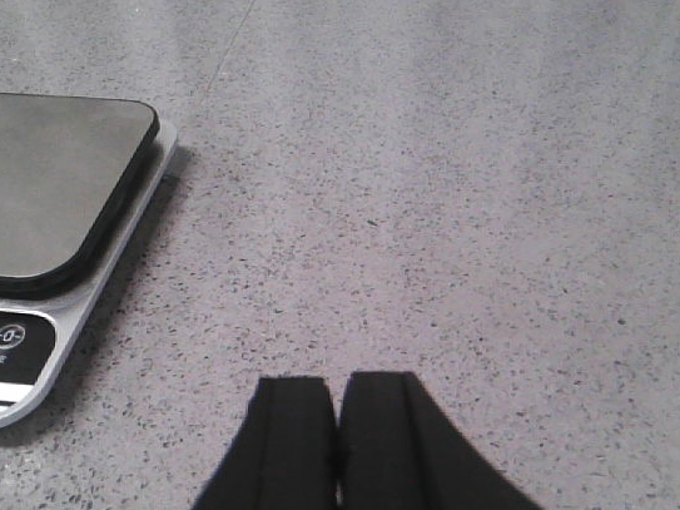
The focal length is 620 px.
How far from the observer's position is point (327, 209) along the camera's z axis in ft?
1.113

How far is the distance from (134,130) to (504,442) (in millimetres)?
235

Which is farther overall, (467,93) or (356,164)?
(467,93)

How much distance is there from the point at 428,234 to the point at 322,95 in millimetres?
159

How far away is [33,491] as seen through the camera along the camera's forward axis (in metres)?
0.219

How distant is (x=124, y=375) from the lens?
0.256 m

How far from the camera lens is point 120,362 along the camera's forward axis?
10.25 inches

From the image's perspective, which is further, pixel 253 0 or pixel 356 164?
pixel 253 0

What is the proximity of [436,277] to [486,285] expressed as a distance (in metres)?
0.024

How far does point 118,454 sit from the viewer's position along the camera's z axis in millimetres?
230

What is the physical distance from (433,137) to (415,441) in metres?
0.324

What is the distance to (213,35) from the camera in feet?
1.649

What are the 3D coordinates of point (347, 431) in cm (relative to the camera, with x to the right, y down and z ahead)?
(0.1, 2.9, 10.0)

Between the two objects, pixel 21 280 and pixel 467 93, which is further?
pixel 467 93

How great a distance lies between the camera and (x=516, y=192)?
355mm

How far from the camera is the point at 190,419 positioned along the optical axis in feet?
0.792

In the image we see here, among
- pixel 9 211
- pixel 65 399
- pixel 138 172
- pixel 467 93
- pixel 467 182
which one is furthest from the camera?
pixel 467 93

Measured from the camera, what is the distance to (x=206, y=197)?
1.133 feet

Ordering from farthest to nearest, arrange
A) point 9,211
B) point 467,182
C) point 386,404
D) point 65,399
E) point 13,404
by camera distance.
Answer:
point 467,182
point 9,211
point 65,399
point 13,404
point 386,404

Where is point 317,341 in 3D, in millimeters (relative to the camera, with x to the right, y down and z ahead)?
(-10, 38, 272)

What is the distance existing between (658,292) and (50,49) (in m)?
0.453

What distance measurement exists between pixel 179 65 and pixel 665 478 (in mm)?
401

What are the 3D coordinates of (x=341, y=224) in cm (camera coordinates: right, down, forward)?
(0.1, -1.6, 33.1)
